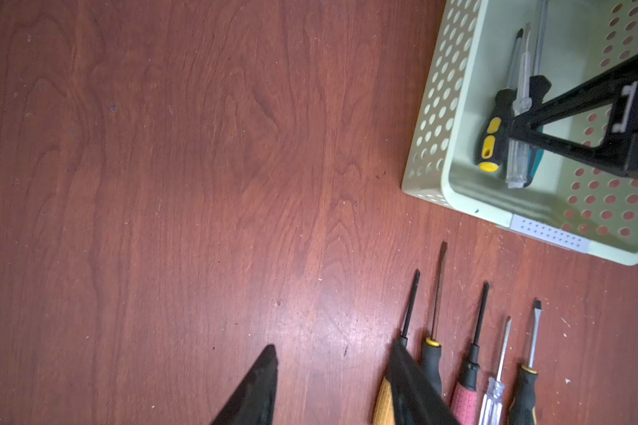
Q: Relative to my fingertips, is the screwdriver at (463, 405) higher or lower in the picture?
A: lower
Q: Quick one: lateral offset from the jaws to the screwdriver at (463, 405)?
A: 13.7 cm right
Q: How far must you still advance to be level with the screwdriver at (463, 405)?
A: 8.3 cm
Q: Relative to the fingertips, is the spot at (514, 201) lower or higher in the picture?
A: higher
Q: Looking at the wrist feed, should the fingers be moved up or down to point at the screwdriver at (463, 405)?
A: down
